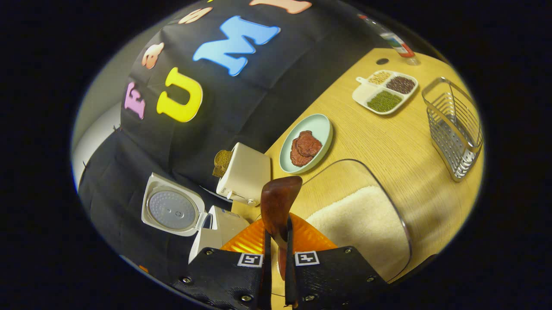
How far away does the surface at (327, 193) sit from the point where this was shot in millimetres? 258
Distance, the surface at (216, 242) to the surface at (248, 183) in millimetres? 245
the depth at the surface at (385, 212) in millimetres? 135
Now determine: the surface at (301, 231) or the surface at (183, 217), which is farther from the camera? surface at (183, 217)
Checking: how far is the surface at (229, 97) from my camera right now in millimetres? 576
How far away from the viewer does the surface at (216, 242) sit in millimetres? 180
